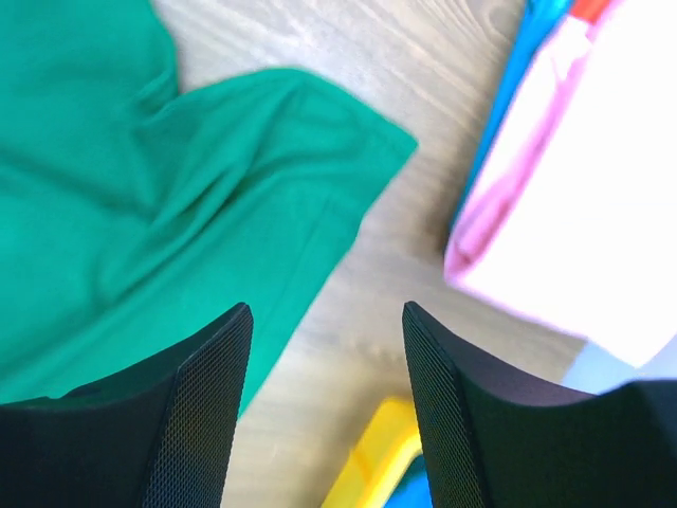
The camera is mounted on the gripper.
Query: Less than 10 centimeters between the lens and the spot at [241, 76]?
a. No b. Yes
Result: a. No
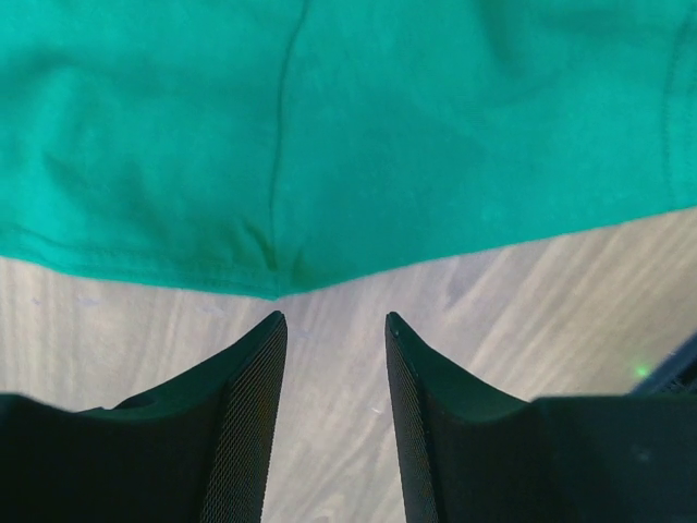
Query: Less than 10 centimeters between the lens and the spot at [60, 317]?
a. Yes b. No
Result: b. No
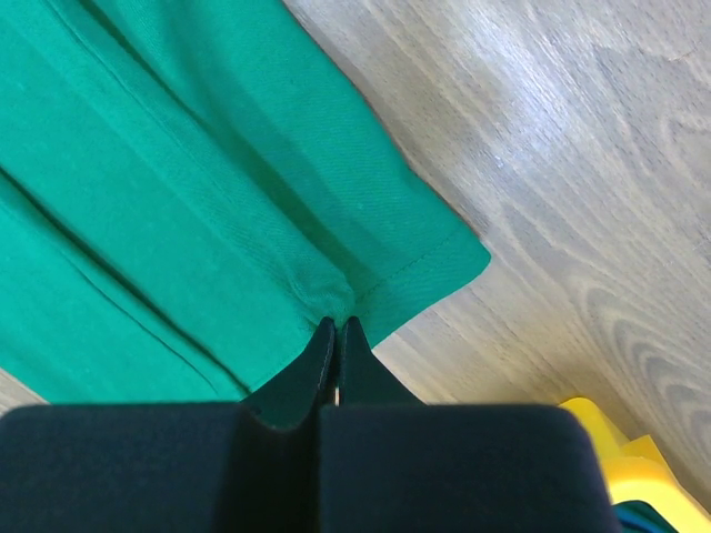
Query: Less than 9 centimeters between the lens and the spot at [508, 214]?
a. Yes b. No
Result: b. No
